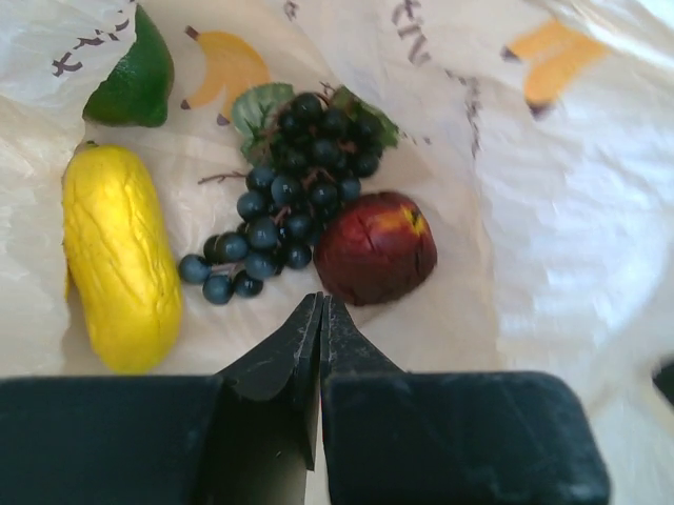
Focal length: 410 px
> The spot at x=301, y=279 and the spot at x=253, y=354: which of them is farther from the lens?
the spot at x=301, y=279
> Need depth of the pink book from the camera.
not found
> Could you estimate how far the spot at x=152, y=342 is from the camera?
about 20.7 centimetres
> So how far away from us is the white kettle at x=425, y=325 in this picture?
white kettle not visible
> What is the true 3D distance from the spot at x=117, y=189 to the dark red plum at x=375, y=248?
about 13.5 centimetres
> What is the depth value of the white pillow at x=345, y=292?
white pillow not found
